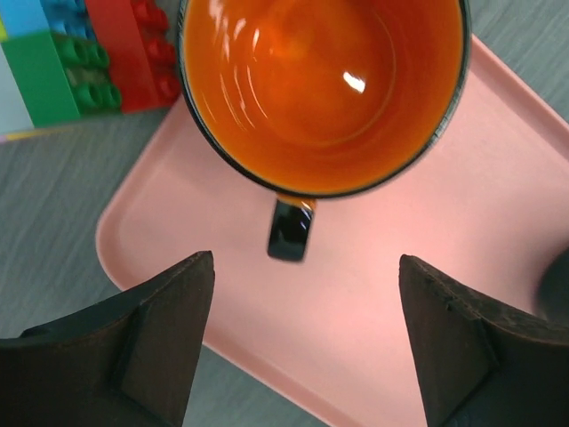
gap between jaw tips and the orange cup at column 324, row 79? No need to be exact. -> 0.10 metres.
